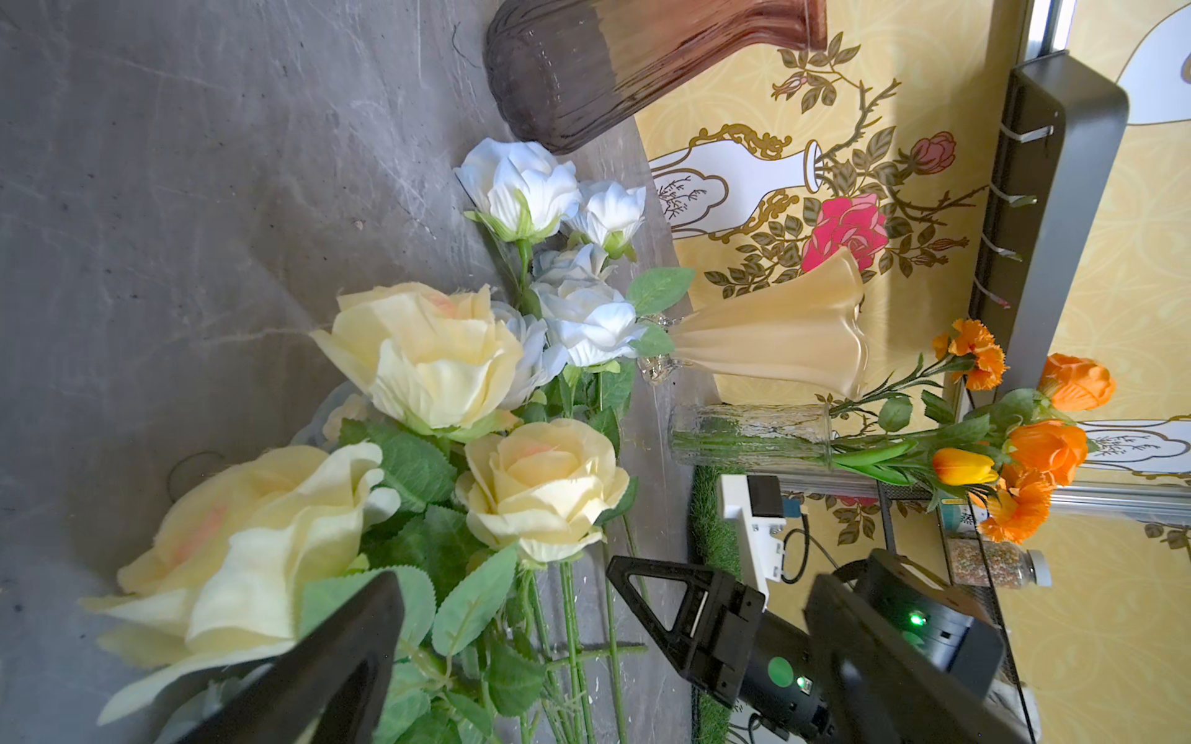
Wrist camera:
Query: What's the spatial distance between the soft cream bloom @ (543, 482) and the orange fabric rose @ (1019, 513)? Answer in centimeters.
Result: I get 48.2 centimeters.
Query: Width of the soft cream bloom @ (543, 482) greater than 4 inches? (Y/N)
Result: N.
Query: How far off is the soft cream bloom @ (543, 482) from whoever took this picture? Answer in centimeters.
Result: Close to 17.9 centimeters.
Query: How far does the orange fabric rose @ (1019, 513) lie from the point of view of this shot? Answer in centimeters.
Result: Maybe 39.3 centimeters.
